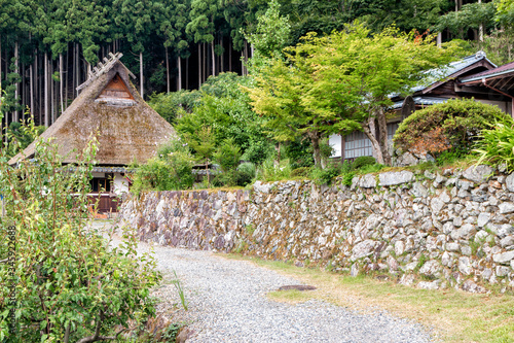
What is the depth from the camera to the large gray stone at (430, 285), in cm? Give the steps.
Opposite edges: (417, 286), (439, 284)
True size across the line of sight ≈ 38.3 cm
Size in pixels = √((439 - 417)² + (286 - 284)²) = 22 px
Focal length ≈ 400 px
Depth = focal length × true size / size in pixels = 400 × 38.3 / 22 = 696.4 cm
